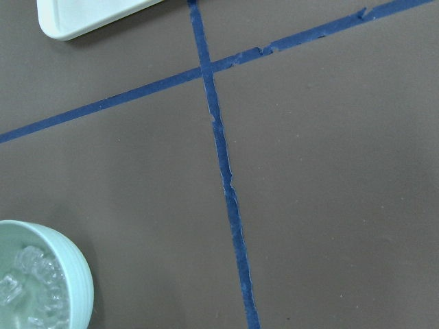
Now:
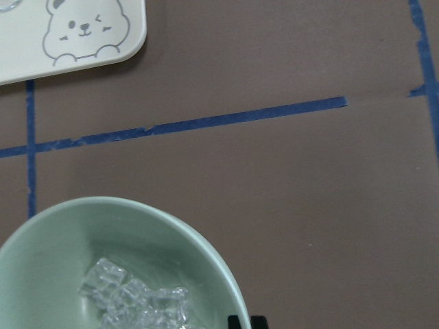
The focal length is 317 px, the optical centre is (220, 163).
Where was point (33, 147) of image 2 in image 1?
[209, 66]
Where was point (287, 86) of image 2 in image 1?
out of view
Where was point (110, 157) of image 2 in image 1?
[317, 59]
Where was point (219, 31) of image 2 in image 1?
out of view
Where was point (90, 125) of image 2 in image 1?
[282, 26]
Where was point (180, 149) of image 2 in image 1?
[421, 29]
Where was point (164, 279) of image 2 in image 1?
out of view
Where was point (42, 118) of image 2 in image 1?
[214, 32]
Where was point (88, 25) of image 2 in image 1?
out of view
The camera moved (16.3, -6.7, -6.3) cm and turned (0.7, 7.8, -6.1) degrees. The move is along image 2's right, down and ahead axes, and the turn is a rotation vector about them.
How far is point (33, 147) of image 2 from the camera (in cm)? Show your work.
Match in image 1: (209, 66)
Lens distortion: small
Corrected for the turn = (209, 66) rotated by (-0.7, -7.8, 6.1) degrees = (176, 66)
Shift in x = 176 - 33 = 143 px
Pixels from centre = 176 - 220 = -44 px
Depth = (focal length * move right - pixels from centre * move ahead) / shift = (317 * 16.3 - (-44) * (-6.3)) / 143 = (5167.1 - 277.2) / 143 = 4889.9 / 143 = 34.2 cm
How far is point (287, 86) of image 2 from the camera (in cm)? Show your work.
Match in image 1: out of view, so can't triangulate
Depth: about 30.3 cm
